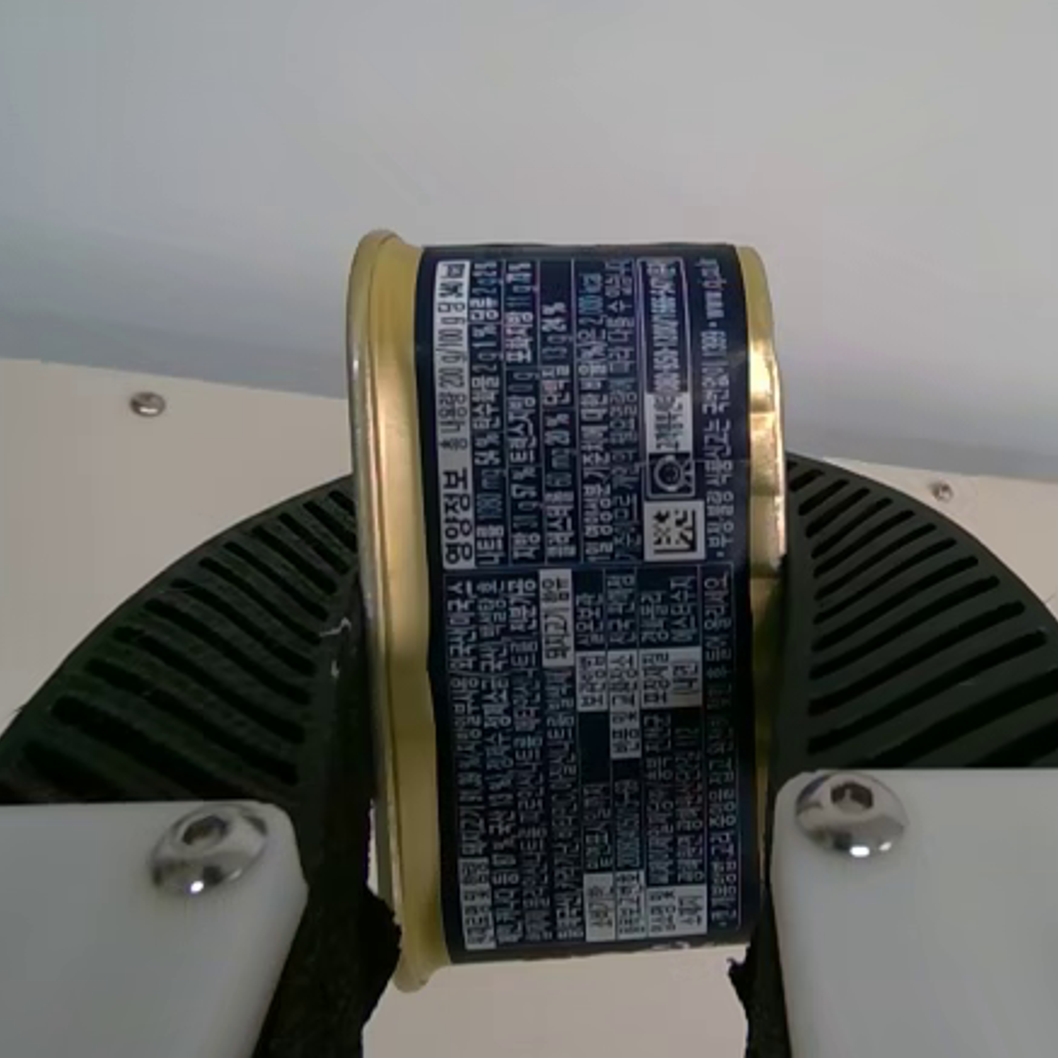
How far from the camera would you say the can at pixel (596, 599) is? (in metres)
0.102 m
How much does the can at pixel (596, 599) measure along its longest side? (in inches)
3.1 in
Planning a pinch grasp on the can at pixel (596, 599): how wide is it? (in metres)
0.044 m
